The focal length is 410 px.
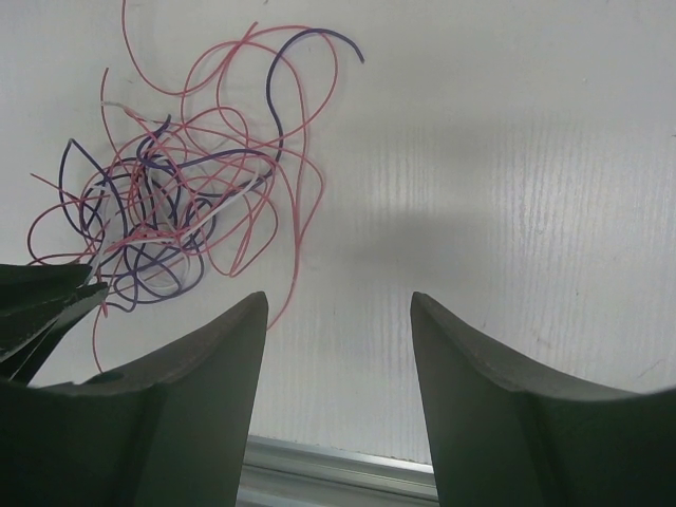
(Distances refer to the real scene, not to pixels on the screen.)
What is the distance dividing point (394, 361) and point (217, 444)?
157mm

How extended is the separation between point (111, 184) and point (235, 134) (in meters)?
0.098

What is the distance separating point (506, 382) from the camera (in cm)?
7.1

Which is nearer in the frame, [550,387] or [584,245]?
[550,387]

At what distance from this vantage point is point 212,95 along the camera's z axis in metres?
0.244

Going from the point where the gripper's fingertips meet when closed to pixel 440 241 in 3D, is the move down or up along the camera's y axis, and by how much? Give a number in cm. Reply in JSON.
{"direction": "up", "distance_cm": 2.4}

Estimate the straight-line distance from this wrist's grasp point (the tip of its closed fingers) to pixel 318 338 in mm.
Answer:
102

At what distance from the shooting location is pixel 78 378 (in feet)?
0.989

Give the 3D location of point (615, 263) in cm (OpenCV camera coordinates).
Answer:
(13.1, 0.5, 19.6)

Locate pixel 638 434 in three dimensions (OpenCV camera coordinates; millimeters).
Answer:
(29, 18, 41)

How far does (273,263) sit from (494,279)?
0.410 feet

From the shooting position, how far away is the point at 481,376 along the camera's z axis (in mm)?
76

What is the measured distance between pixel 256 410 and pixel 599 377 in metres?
0.198

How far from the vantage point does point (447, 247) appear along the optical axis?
0.713 ft

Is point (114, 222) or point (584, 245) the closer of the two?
point (584, 245)

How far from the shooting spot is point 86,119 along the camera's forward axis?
271 mm

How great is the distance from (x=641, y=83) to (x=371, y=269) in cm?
15.3

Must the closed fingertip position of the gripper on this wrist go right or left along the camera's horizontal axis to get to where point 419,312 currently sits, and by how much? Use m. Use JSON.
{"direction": "right", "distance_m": 0.026}

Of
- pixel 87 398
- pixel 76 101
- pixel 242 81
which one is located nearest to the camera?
pixel 87 398

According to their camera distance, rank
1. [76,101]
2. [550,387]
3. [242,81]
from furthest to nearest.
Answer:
[76,101], [242,81], [550,387]

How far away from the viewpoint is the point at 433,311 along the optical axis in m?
0.123

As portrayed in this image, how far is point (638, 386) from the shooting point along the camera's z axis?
20.1 cm

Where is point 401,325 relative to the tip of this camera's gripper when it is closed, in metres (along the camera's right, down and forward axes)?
(0.035, 0.023, 0.081)

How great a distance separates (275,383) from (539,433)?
22.3 cm

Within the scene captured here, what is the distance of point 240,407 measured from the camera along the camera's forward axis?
111mm

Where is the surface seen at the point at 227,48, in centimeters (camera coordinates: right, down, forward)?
(-6.7, -11.9, 23.8)

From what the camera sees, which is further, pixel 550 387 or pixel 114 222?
pixel 114 222
